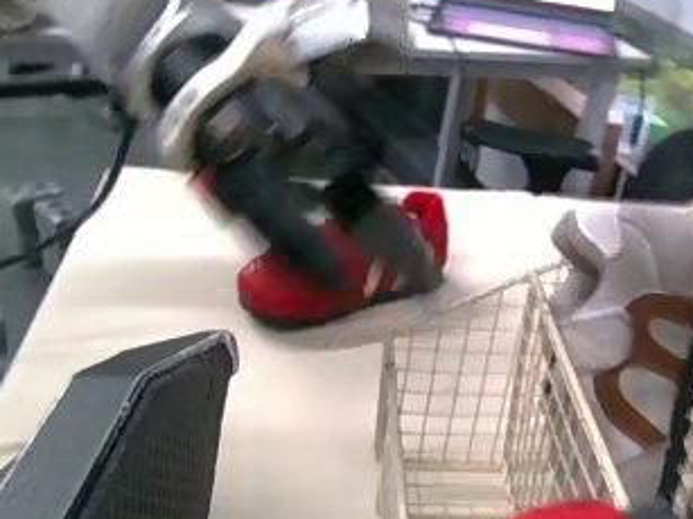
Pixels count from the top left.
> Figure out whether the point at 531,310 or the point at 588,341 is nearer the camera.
point at 588,341
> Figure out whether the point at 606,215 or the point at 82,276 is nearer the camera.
point at 606,215
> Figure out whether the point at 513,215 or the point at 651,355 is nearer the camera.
point at 651,355
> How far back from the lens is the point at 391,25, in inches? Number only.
14.5
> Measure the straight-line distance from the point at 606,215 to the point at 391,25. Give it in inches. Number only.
4.6
